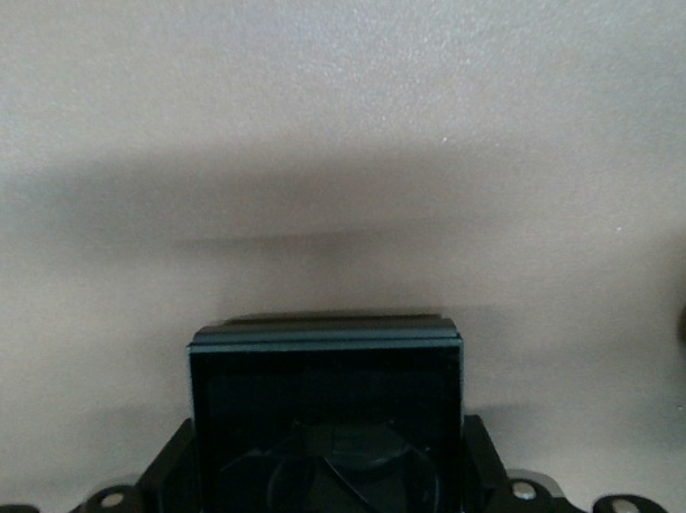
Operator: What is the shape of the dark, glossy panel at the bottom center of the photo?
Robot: The visible part of the panel is roughly rectangular.
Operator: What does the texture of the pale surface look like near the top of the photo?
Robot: It looks finely grained and speckled, with tiny bright glints.
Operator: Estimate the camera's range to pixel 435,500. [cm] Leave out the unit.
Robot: 14.0
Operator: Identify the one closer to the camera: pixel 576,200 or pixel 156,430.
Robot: pixel 576,200
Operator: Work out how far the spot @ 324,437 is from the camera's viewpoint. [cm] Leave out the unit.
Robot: 13.9
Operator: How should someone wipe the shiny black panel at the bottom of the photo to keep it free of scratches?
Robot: Wipe it gently with a soft, clean cloth and avoid anything abrasive.
